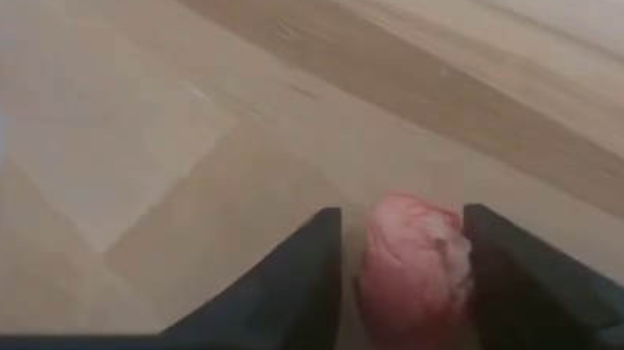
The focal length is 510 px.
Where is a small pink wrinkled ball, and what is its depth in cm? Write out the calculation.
Location: (414, 279)
Edge pixels: (359, 271), (469, 293)
Apparent size = √((469 − 359)² + (293 − 271)²) = 112 px
Physical size ≈ 2.0 cm
Depth = focal length × physical size ÷ apparent size = 510 × 2.0 ÷ 112 = 9.1 cm
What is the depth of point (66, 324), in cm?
10.5
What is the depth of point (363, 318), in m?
0.095
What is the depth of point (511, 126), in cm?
11.8
